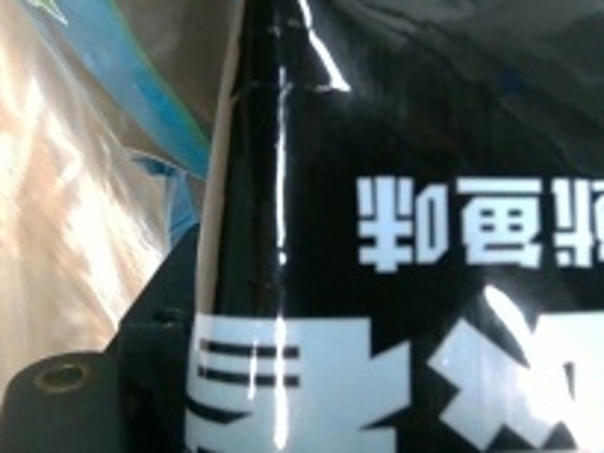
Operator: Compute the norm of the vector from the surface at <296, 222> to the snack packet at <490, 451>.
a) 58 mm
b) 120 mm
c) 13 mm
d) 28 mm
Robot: d
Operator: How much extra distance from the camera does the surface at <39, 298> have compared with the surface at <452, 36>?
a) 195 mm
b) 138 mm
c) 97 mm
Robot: c
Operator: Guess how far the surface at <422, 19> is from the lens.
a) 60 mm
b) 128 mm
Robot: a
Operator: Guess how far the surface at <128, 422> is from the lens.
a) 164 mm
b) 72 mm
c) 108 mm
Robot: b
